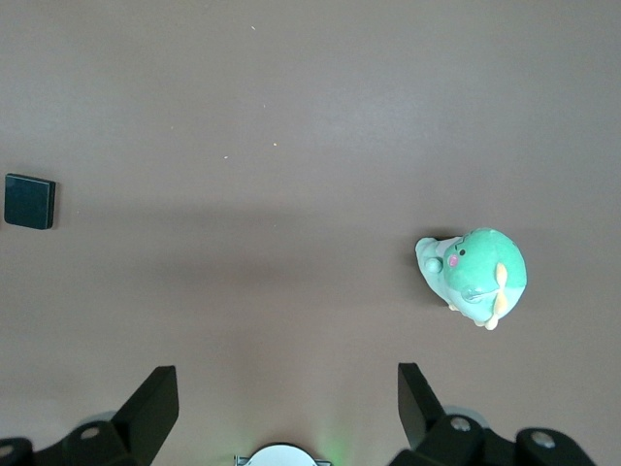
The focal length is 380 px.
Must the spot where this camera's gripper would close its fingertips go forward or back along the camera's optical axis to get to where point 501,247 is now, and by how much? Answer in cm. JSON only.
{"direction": "forward", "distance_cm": 30.6}

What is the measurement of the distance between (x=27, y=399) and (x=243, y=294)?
0.475m

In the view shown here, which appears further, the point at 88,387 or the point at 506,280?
the point at 88,387

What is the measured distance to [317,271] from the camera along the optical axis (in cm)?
65.4

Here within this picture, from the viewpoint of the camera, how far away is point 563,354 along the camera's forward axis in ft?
2.234

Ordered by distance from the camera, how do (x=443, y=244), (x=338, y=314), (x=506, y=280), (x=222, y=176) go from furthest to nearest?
(x=338, y=314) → (x=222, y=176) → (x=443, y=244) → (x=506, y=280)

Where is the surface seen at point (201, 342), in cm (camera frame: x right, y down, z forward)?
(-20.4, 19.7, 68.4)

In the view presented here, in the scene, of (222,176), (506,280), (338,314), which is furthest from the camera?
(338,314)

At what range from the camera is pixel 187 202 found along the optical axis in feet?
2.073

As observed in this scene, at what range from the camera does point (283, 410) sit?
2.336 ft

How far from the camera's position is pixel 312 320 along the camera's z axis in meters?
0.673

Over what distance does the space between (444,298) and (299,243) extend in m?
0.252

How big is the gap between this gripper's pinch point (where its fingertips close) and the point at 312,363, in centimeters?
55.6

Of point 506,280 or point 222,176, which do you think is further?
point 222,176

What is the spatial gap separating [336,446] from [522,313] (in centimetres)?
43.2

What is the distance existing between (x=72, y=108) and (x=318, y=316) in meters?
0.536

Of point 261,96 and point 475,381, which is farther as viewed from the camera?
point 475,381

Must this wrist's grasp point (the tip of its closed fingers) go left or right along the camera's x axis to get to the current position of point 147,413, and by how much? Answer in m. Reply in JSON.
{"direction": "left", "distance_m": 0.043}

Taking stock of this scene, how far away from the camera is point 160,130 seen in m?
0.608

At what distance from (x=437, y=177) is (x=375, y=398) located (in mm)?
422

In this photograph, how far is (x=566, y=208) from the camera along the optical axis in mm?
626

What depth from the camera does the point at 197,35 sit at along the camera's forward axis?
57.8 cm

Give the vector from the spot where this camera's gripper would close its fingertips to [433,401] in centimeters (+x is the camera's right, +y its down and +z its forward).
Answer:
(4.9, -0.7, -4.6)

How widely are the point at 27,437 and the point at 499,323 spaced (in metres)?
0.926

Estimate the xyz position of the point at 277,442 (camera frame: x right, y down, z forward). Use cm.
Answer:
(-7.0, 40.5, 72.7)

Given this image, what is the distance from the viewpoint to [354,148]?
0.611 m

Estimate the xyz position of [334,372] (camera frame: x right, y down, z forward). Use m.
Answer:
(0.040, 0.255, 0.694)
